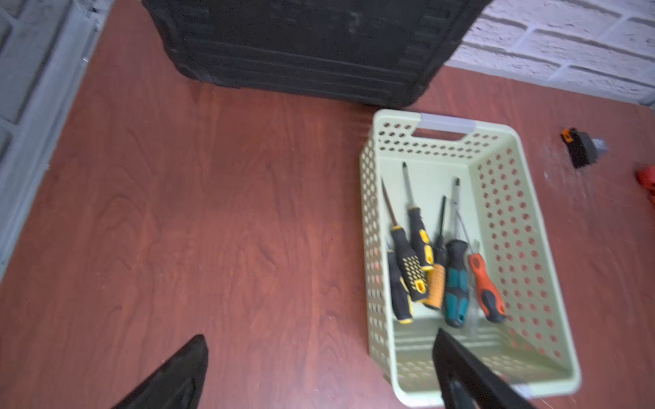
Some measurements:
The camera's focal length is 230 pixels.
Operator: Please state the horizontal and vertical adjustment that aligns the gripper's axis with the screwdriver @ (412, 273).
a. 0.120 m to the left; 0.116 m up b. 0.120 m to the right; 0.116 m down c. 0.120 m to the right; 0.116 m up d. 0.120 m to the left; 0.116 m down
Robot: b
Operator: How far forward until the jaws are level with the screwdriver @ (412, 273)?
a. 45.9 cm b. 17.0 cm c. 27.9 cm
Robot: b
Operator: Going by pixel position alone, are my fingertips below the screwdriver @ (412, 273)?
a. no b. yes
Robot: b
